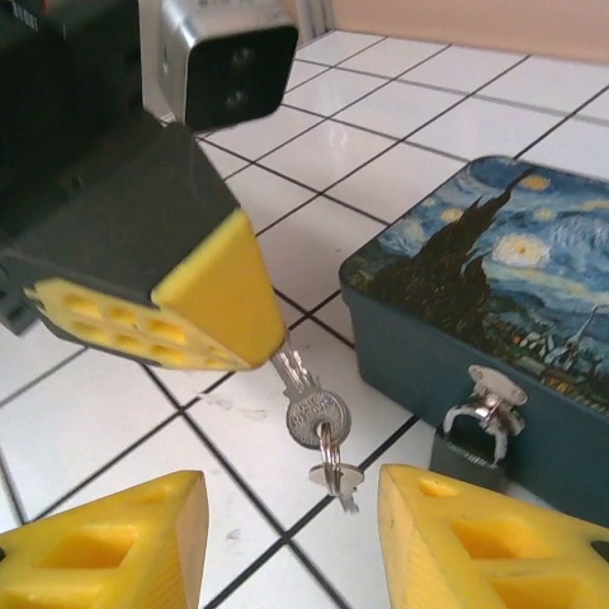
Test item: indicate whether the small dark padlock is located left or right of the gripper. Right
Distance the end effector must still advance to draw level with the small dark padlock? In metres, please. 0.091 m
